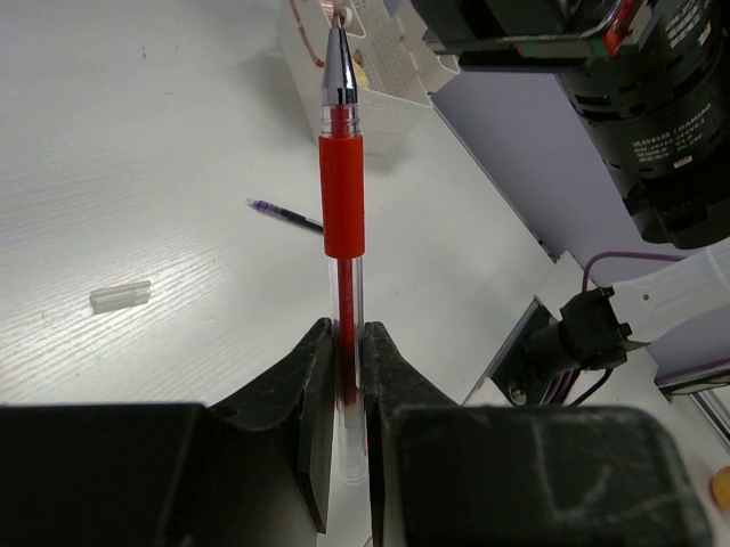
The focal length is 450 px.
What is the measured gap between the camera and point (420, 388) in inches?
3.45

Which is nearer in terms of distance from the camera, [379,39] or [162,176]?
[162,176]

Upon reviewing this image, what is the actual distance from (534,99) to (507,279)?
319 mm

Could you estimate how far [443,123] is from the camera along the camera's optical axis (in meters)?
0.780

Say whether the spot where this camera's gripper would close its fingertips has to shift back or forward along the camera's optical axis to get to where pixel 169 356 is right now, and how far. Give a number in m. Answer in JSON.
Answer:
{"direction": "forward", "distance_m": 0.193}

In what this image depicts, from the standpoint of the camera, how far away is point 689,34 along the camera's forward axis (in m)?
0.148

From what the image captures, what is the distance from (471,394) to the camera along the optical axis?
51.5 centimetres

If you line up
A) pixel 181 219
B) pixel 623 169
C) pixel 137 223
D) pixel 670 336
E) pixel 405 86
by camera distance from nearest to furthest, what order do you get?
pixel 623 169 < pixel 137 223 < pixel 181 219 < pixel 405 86 < pixel 670 336

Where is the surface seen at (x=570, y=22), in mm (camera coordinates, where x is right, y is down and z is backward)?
(53, -68, -116)

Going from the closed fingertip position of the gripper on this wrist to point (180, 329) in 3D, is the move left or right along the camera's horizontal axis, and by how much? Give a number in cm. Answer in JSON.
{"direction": "left", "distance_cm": 14.4}

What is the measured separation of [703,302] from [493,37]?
1.420 ft

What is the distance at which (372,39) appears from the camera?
625mm

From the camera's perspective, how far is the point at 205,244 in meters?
0.404

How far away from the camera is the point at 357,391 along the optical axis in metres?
0.087

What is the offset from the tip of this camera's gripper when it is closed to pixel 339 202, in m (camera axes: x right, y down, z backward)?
(-0.001, -0.035, 0.044)

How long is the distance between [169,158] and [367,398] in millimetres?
412

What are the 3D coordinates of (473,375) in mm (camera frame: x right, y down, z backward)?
(126, 114, -533)

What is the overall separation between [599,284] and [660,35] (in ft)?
2.466

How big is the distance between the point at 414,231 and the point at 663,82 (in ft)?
1.424

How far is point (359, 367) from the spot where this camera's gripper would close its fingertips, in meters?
0.050

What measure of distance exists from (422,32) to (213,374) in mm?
479

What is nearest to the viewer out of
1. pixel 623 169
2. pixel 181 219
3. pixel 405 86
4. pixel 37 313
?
pixel 623 169

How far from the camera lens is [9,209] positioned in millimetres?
323

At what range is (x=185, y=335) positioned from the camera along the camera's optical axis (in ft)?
1.169

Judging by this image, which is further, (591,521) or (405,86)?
(405,86)

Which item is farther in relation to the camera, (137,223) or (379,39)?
(379,39)

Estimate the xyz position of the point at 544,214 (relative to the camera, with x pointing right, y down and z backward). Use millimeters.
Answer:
(323, -120, -814)
